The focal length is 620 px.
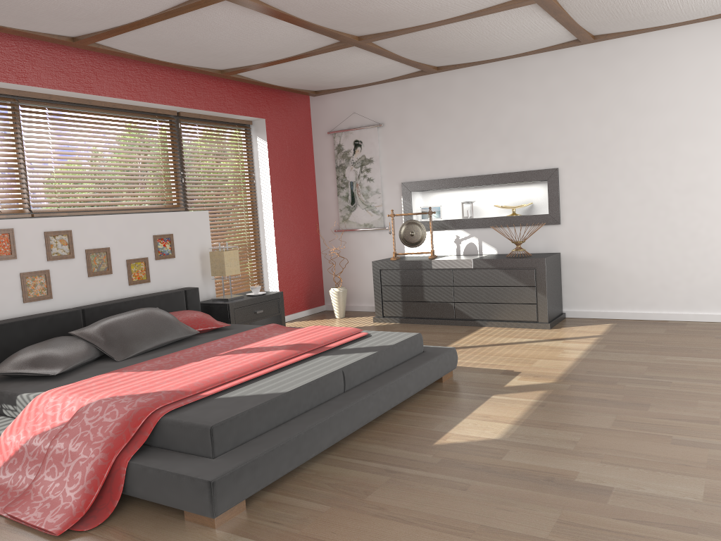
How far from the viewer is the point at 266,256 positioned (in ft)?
21.4

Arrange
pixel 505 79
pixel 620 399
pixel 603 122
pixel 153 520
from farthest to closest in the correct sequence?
pixel 505 79 > pixel 603 122 > pixel 620 399 > pixel 153 520

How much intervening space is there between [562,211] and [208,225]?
319 centimetres

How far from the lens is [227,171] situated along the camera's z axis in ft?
20.1

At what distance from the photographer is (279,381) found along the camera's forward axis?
3.00 m

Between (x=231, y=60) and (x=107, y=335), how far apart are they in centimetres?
235

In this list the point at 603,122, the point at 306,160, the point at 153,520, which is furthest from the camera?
the point at 306,160

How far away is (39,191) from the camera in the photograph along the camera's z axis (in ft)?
14.8

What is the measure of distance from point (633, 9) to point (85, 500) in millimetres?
4325

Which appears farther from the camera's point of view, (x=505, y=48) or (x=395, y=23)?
(x=505, y=48)

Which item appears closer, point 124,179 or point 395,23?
point 395,23

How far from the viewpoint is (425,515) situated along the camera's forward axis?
223 cm

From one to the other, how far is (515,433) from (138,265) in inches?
128

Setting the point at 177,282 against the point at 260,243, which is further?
the point at 260,243

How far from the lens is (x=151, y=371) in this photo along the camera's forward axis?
3.27 m

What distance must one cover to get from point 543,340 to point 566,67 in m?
2.46

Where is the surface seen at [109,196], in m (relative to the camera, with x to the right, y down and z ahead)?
(-2.03, -0.60, 5.06)

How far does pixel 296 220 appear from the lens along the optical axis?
6.75 metres

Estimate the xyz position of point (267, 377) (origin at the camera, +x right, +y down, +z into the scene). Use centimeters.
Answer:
(-46, 53, 310)

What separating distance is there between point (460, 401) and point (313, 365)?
87cm

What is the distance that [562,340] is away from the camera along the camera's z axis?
483 cm

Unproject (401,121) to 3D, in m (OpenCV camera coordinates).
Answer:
(0.42, -1.53, 6.42)

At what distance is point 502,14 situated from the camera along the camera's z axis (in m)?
4.27
